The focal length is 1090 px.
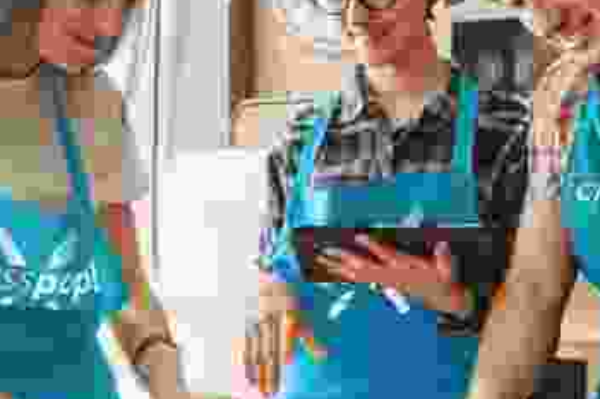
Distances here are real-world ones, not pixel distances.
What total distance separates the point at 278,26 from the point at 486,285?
10.3 ft

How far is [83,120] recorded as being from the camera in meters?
1.91

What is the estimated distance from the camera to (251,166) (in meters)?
4.09

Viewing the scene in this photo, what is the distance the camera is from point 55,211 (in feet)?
5.86

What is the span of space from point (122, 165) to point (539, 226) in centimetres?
76

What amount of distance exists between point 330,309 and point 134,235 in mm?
396

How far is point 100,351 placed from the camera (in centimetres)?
192

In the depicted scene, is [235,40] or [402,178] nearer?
[402,178]

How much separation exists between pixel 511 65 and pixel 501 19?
180 millimetres

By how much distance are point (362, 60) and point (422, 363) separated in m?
0.60

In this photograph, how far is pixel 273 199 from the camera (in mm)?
2292

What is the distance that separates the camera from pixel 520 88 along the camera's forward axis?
13.6 ft

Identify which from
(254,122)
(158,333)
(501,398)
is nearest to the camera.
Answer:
(501,398)

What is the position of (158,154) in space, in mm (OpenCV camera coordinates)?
(-633, -197, 4952)

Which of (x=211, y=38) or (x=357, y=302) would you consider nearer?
(x=357, y=302)

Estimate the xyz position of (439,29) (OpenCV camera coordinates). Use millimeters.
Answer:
(551, -665, 4310)

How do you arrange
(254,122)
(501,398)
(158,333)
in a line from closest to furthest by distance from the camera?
(501,398) → (158,333) → (254,122)

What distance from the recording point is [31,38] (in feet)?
5.85

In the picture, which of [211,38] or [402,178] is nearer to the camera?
[402,178]

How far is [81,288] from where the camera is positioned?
69.3 inches

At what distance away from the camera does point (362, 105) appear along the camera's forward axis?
2172 millimetres

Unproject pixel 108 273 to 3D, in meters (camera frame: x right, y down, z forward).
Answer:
(-0.32, 0.13, 1.85)

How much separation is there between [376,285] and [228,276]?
2.33 meters
